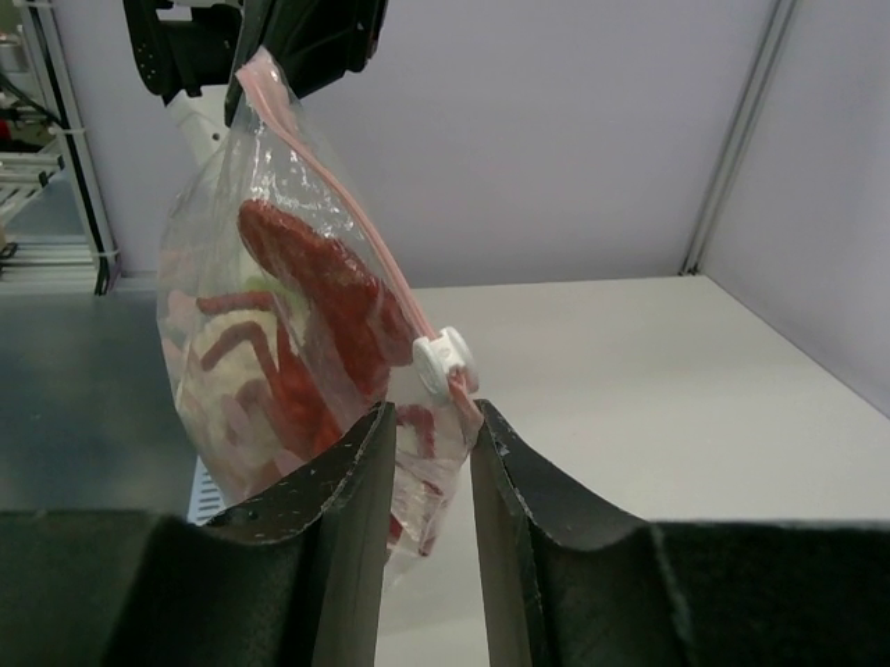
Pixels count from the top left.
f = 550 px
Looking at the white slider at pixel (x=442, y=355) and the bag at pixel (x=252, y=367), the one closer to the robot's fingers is the white slider.
